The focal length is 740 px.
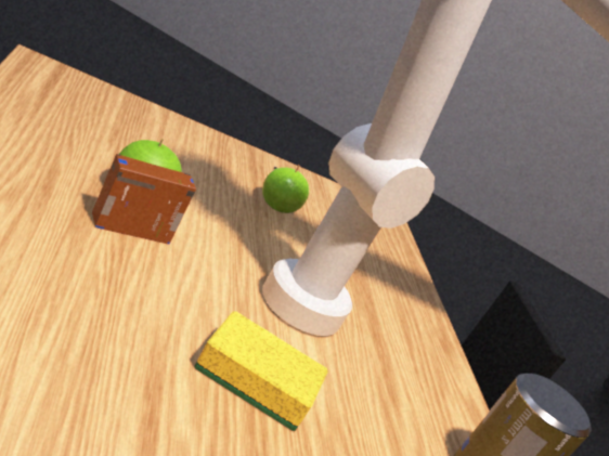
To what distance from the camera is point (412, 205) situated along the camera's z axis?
729mm

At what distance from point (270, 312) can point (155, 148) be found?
21.7 centimetres

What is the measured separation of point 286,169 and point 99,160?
24.4cm

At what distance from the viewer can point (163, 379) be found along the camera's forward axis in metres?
0.60

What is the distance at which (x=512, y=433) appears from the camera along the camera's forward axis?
0.65 m

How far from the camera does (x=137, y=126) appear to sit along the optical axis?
1010mm

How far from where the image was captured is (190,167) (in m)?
0.98

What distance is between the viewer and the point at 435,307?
98.1cm

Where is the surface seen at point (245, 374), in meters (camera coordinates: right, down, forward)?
(-0.050, 0.123, 0.621)

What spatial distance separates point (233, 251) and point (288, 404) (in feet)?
0.86

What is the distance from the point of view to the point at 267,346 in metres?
0.66

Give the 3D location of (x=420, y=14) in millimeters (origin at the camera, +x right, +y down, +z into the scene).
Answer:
(99, -182, 645)

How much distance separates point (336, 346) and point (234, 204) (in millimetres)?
261

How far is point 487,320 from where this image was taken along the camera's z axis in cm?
274.1

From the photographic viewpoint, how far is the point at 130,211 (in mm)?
747

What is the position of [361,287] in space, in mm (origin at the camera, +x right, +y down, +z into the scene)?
(70, 74, 924)
